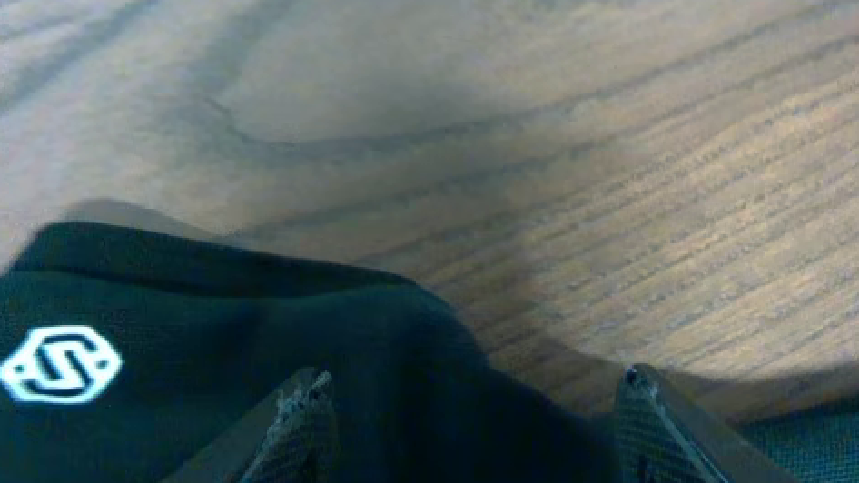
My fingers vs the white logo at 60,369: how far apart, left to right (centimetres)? left by 8.7 cm
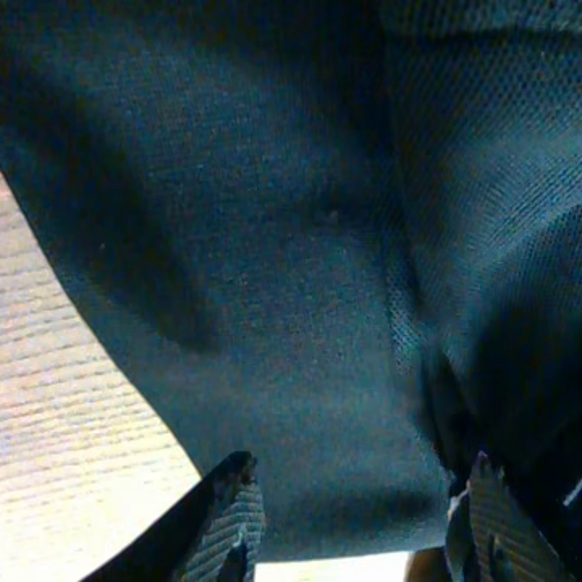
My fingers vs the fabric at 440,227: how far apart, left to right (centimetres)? right by 1.5 cm
